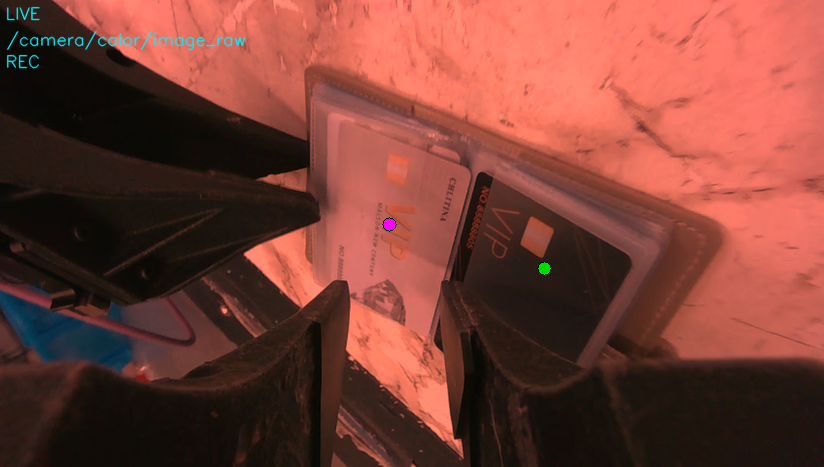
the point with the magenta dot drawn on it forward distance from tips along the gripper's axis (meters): 0.03
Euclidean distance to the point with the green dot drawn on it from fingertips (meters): 0.05
